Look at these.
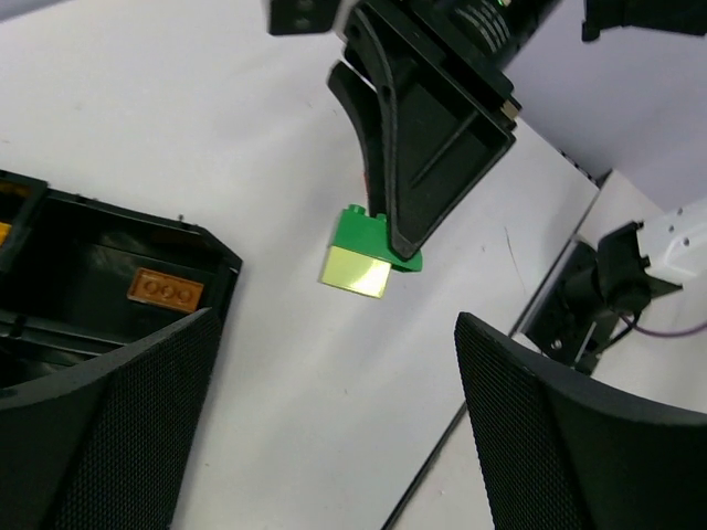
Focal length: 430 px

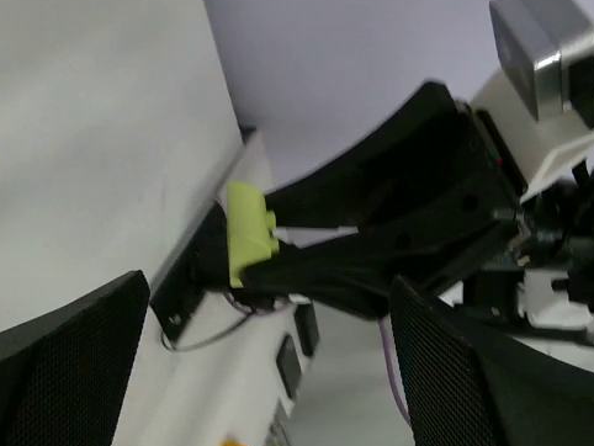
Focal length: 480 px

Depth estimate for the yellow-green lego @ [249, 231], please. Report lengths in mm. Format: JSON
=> {"estimate_mm": 224}
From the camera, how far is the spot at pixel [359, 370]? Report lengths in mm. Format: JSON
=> {"estimate_mm": 1337}
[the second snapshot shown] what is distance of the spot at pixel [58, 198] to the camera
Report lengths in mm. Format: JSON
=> {"estimate_mm": 423}
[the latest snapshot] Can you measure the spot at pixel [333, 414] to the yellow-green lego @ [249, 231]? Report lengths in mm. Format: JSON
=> {"estimate_mm": 1427}
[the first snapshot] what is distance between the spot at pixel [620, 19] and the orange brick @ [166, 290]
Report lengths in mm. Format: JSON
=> {"estimate_mm": 413}
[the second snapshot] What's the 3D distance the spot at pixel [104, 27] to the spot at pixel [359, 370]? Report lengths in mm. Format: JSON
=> {"estimate_mm": 1116}
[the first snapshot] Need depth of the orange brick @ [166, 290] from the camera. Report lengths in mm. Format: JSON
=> {"estimate_mm": 427}
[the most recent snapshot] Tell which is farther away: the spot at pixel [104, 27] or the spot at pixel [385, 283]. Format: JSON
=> {"estimate": "spot at pixel [104, 27]"}
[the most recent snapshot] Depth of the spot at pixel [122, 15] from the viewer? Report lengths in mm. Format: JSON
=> {"estimate_mm": 495}
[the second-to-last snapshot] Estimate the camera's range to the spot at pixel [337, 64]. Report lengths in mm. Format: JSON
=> {"estimate_mm": 255}
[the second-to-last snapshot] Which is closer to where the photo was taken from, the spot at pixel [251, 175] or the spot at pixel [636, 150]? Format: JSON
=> {"estimate": "spot at pixel [251, 175]"}
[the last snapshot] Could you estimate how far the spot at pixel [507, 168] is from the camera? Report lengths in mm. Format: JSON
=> {"estimate_mm": 206}
